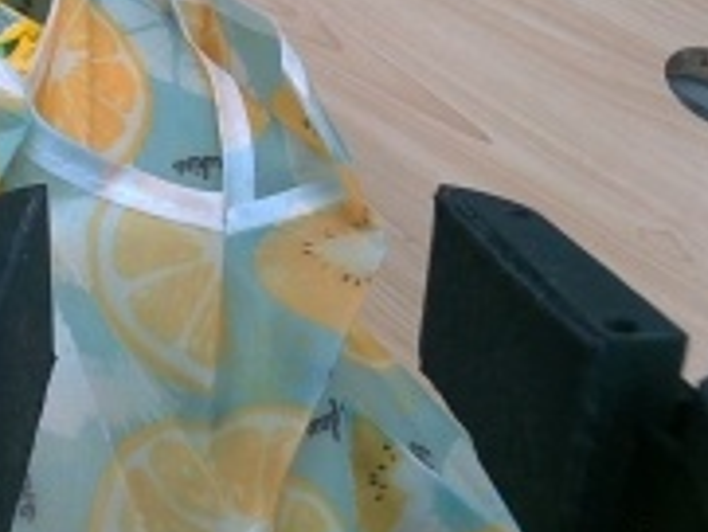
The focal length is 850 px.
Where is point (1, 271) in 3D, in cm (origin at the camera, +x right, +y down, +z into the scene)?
(-3.4, 0.1, 7.8)

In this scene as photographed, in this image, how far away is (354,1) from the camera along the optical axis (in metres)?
0.375

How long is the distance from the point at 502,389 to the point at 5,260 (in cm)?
5.1

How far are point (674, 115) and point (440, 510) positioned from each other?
0.225 metres

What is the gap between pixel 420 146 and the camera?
34.1 cm

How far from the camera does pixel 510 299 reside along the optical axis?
0.089 metres

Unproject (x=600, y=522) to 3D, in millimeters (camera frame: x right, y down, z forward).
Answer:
(20, 22, 82)

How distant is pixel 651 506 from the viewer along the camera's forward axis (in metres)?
0.081

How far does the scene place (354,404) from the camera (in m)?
0.243

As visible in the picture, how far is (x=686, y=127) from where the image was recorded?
38.4 centimetres

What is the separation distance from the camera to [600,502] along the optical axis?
8.2 centimetres

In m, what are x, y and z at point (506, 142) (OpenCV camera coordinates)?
(0.058, -0.049, 0.353)

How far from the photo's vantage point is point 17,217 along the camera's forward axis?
9.0 cm

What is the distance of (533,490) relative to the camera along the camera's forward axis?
0.284 feet
